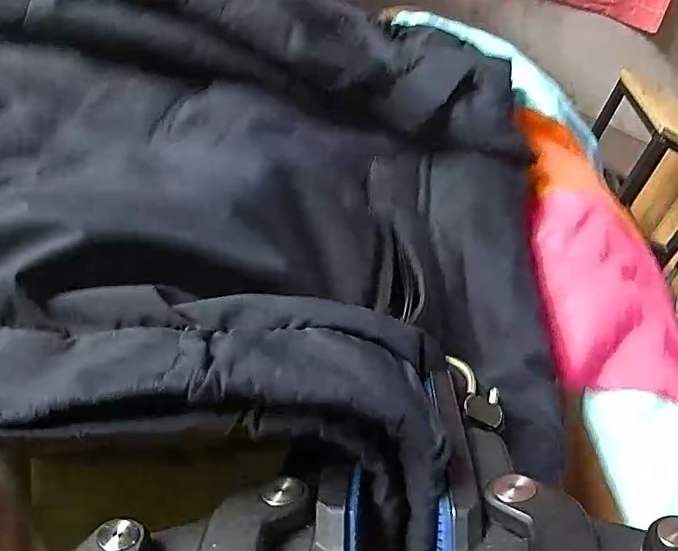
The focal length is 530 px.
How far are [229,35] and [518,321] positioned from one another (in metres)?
0.241

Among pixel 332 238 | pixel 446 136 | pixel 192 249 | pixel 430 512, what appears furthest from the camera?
pixel 446 136

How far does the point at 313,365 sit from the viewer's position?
0.287ft

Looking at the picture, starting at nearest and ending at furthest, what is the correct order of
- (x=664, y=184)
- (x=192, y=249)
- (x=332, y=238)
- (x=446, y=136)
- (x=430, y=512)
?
(x=430, y=512)
(x=192, y=249)
(x=332, y=238)
(x=446, y=136)
(x=664, y=184)

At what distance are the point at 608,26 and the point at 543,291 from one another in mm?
1936

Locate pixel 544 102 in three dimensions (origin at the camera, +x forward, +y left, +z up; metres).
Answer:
(0.528, -0.222, 0.189)

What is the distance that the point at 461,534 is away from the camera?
0.232ft

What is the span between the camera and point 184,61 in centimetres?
30.9

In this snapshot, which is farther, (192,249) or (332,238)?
(332,238)

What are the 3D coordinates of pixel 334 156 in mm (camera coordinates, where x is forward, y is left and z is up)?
(293, 3, 66)

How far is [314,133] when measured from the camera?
0.303m

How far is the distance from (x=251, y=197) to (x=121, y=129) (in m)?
0.099

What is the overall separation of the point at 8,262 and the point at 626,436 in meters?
0.320

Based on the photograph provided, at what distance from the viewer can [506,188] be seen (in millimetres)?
340

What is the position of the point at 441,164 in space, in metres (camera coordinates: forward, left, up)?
(0.336, -0.066, 0.072)

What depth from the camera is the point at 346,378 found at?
8.7 centimetres

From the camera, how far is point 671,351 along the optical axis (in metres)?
0.318

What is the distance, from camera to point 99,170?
0.237 m

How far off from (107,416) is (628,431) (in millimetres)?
279

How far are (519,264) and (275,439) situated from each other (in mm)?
240

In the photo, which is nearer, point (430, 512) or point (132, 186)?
point (430, 512)

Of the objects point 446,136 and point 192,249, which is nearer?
point 192,249

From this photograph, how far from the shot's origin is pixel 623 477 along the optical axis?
0.242 m
